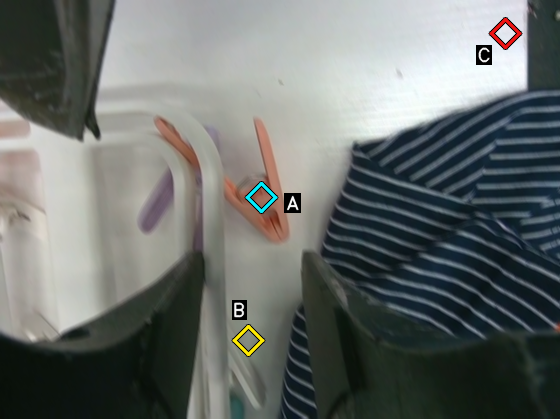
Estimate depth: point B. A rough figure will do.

about 192 millimeters

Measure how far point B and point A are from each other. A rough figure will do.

about 75 millimeters

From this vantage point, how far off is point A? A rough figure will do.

about 174 millimeters

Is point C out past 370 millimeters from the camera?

no

